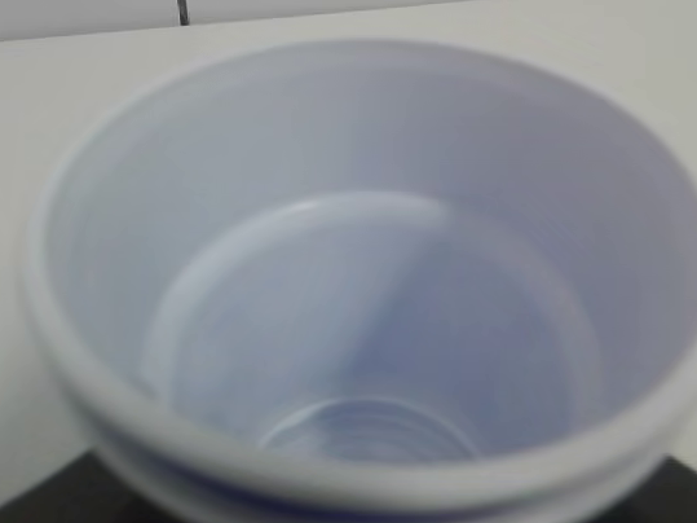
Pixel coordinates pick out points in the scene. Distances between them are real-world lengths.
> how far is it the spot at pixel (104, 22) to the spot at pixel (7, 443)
187 millimeters
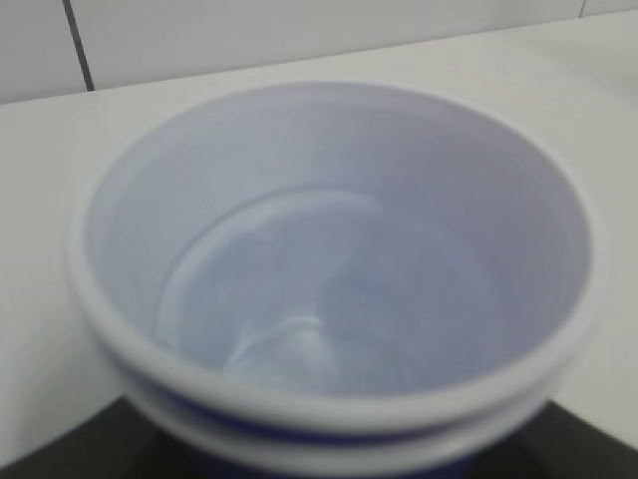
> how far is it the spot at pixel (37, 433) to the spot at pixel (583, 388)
131 millimeters
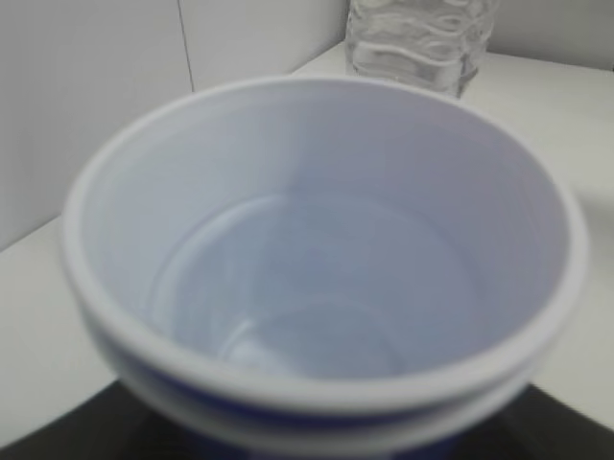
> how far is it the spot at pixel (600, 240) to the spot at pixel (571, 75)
316 millimeters
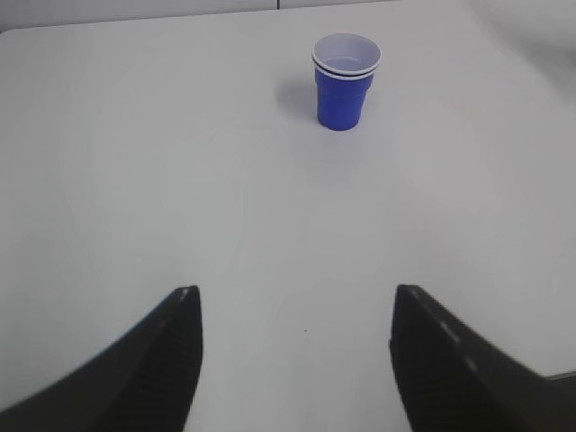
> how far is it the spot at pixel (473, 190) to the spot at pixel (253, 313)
248 millimeters
